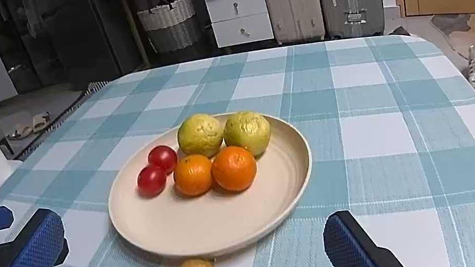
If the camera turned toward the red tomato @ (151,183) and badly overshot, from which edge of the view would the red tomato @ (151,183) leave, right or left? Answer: right
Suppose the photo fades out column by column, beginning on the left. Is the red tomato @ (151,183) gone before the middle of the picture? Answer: yes
